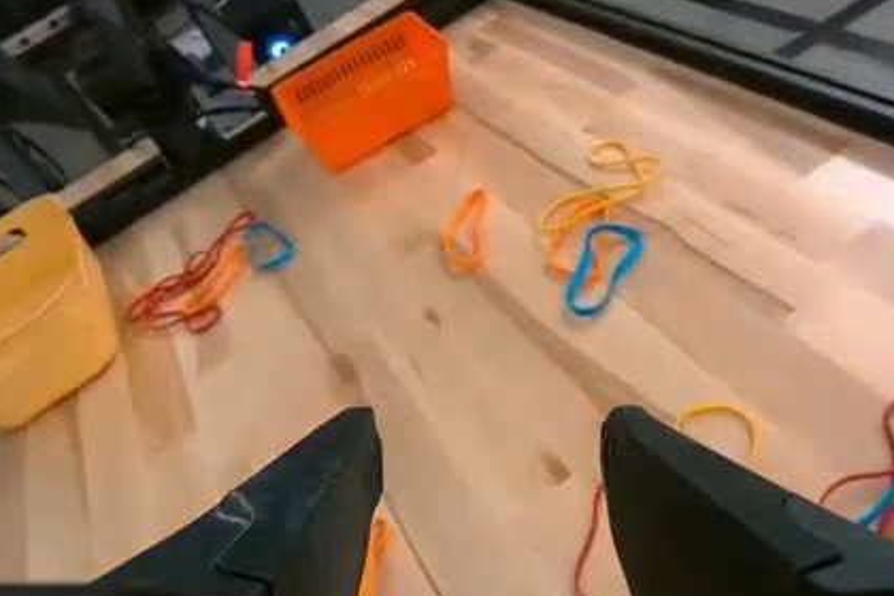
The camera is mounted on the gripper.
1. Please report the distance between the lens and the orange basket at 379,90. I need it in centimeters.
57.5cm
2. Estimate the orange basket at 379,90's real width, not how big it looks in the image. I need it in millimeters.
141mm
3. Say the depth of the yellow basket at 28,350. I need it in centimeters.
49.6cm
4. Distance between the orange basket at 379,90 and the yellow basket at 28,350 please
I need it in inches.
13.2in
